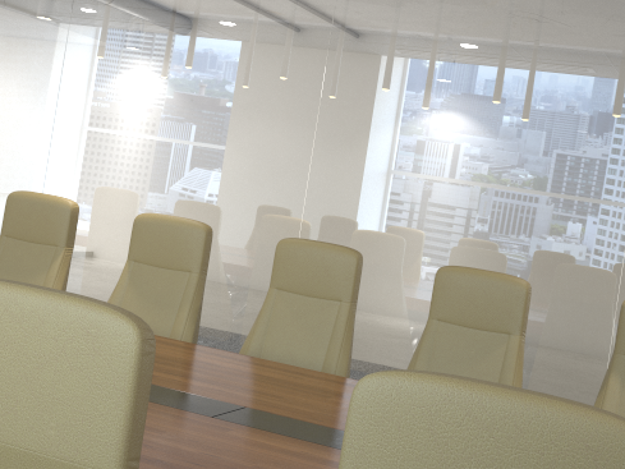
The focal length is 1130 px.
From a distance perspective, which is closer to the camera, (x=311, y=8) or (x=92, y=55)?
(x=311, y=8)

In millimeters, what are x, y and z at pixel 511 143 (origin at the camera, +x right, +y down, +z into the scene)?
(1198, -548, 6847)

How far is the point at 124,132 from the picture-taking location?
7805 millimetres

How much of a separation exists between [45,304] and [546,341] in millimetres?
5253

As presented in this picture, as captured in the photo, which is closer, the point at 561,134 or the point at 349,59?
the point at 561,134

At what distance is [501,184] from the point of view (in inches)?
270

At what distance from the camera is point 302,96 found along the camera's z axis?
24.1ft

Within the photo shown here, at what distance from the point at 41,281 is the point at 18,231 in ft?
1.07

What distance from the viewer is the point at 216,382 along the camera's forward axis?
4146mm

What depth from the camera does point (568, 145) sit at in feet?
22.1

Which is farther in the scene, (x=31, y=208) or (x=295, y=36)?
(x=295, y=36)

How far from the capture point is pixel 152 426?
10.8 feet

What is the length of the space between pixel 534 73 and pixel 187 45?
2366 mm

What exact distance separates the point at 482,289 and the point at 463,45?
2.35 metres

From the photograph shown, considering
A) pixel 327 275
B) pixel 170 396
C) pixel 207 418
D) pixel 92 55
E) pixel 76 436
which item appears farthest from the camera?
pixel 92 55

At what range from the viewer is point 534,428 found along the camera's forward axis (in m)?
1.56

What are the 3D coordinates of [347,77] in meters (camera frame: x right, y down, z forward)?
(0.22, -1.01, 7.23)

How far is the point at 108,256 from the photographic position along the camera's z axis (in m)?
7.83

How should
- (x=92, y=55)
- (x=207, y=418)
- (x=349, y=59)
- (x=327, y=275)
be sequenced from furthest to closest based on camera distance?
(x=92, y=55) > (x=349, y=59) > (x=327, y=275) > (x=207, y=418)

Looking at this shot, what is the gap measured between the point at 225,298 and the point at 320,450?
4.21 m

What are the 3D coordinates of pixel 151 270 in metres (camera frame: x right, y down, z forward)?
(-0.81, 0.18, 5.69)

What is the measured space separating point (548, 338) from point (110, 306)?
5.23m

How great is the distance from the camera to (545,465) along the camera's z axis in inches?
61.2
